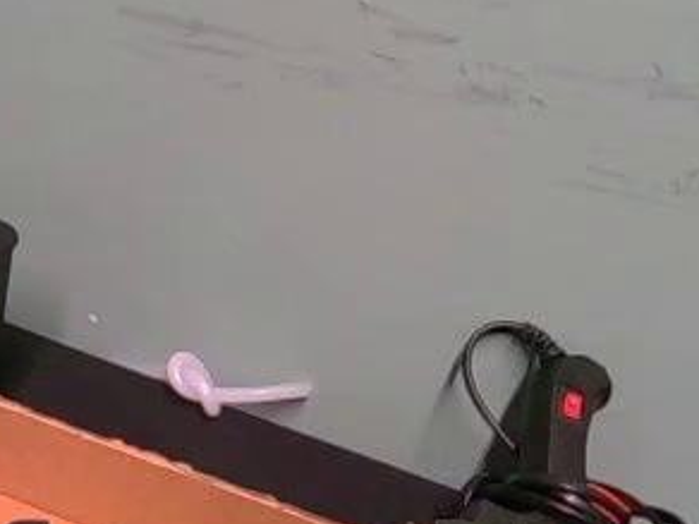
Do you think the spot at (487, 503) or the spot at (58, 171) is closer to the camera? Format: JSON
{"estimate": "spot at (487, 503)"}
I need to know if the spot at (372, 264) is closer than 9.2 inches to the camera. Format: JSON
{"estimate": false}
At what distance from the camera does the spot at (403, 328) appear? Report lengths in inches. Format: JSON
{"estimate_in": 16.0}
